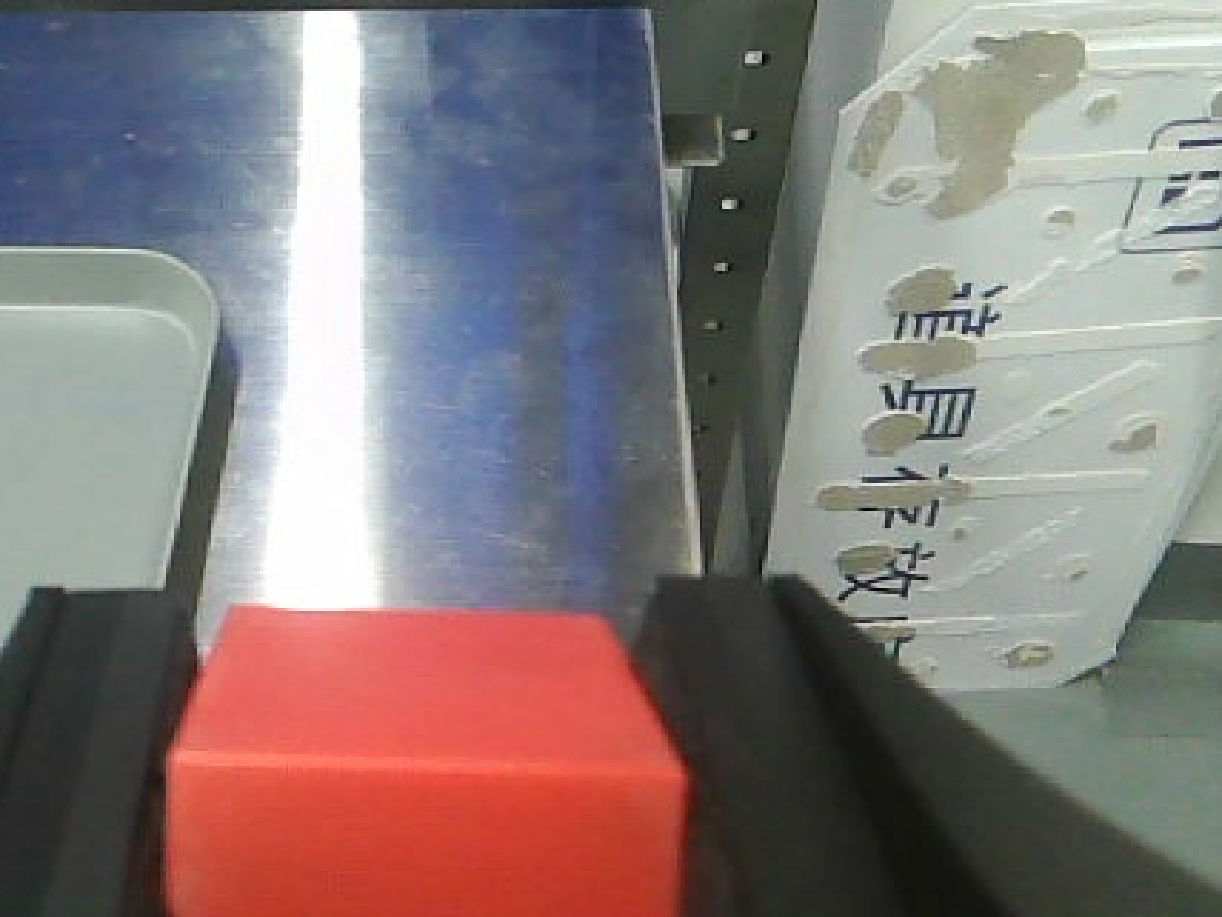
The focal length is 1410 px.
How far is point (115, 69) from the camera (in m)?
0.495
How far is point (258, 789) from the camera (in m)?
0.084
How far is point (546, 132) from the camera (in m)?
0.454
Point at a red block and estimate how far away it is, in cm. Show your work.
Location: (429, 804)
Edges: (169, 819), (683, 819)
Apparent span = 683 - 169 = 514 px
Actual span ≈ 3.1 cm
Distance from the camera = focal length * actual span / apparent span = 1410 * 3.1 / 514 = 8.5 cm
